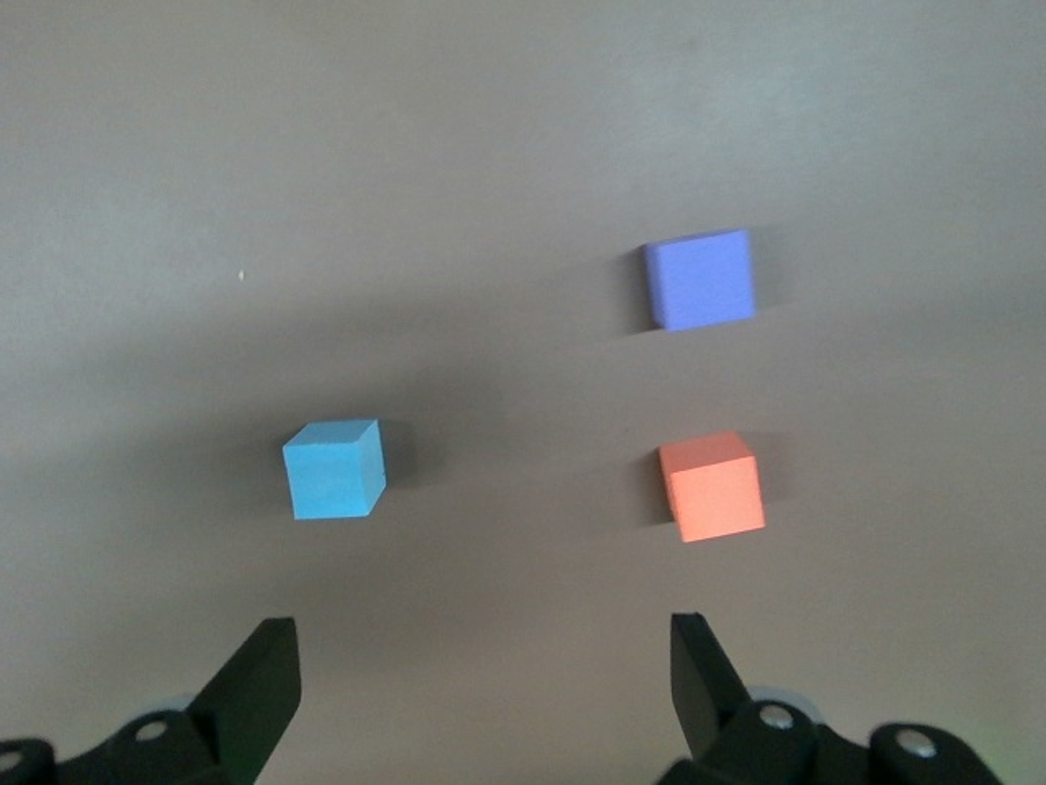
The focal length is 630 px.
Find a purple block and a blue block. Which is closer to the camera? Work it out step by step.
Purple block: pixel (701, 278), depth ≈ 43.0 cm
Blue block: pixel (337, 466), depth ≈ 47.6 cm
Depths: 43.0 < 47.6
Closer: purple block
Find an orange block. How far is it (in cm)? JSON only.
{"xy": [711, 486], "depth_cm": 47.4}
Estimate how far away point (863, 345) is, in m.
0.50
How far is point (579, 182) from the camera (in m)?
0.47
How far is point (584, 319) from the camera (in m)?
0.50
